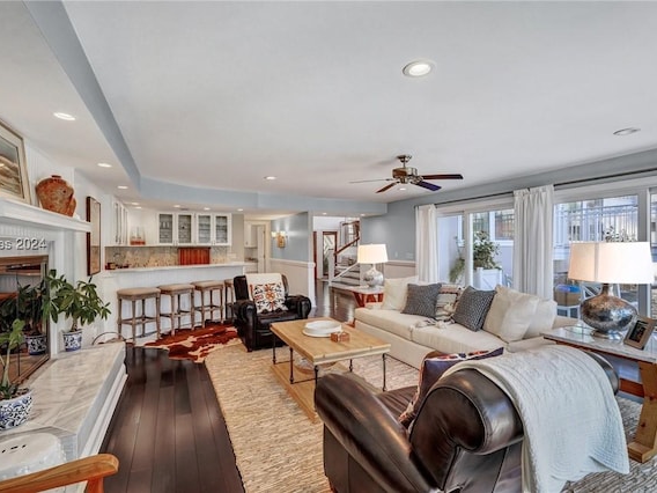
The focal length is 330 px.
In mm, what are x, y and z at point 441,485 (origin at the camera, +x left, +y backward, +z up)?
(-379, -1110, -803)

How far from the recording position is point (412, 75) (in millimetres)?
2057

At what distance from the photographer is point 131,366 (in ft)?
12.6

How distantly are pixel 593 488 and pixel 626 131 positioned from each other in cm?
308

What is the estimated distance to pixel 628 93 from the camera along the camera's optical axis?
7.70 ft

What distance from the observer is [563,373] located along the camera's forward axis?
1210mm

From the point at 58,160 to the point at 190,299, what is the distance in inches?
121

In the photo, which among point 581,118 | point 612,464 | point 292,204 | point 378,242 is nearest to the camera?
point 612,464

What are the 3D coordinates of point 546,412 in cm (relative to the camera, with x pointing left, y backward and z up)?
(-71, -108, -54)

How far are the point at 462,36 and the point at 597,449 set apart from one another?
1894mm

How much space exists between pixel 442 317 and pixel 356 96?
2.71 meters

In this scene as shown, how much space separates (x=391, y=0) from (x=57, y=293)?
3.15 m

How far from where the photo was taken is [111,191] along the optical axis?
4633mm

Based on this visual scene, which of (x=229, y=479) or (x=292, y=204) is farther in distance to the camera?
(x=292, y=204)

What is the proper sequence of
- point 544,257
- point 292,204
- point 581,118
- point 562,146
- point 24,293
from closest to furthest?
point 24,293 < point 581,118 < point 562,146 < point 544,257 < point 292,204

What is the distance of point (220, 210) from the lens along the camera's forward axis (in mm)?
6601

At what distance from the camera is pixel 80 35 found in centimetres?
161

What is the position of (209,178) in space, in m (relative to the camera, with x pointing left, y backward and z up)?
(1.82, -5.04, 1.04)

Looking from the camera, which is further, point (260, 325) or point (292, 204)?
point (292, 204)

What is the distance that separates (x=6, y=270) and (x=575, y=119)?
14.6ft

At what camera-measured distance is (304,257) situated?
779cm

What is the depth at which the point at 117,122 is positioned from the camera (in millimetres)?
2745

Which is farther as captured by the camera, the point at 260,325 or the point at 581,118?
the point at 260,325
